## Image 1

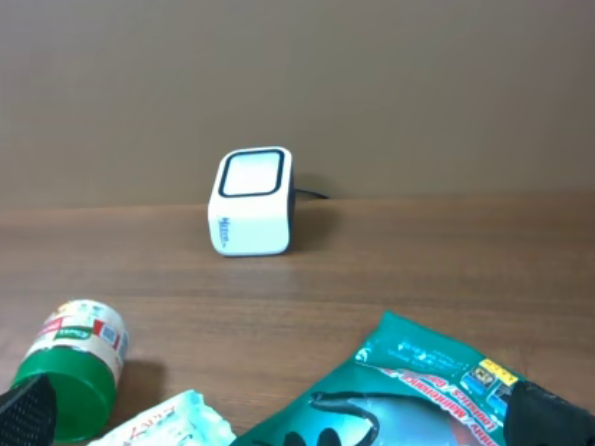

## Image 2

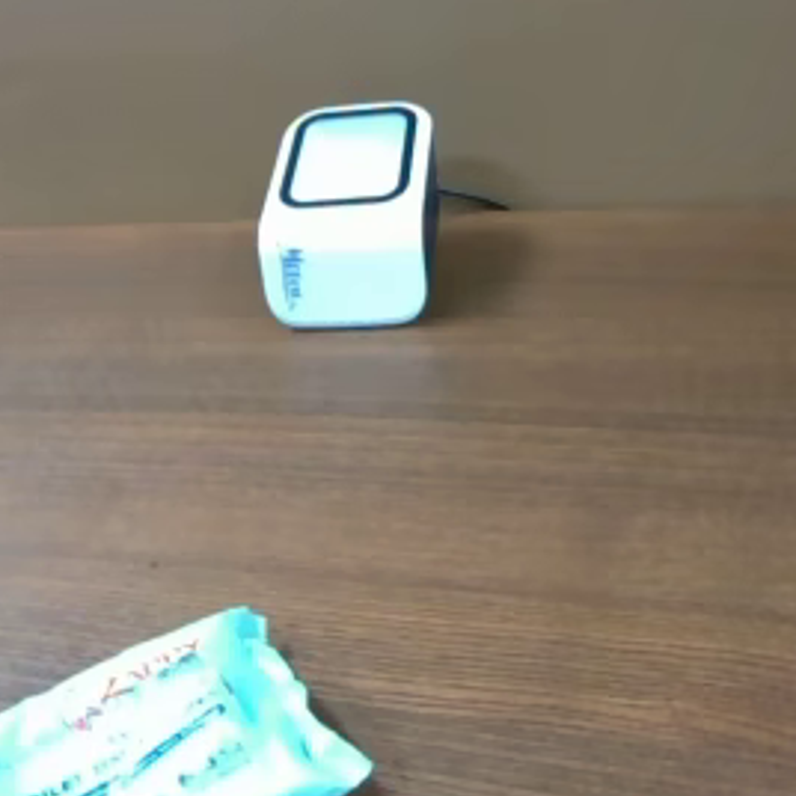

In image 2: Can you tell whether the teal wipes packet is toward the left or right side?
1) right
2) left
2
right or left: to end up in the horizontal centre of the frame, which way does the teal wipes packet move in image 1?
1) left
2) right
1
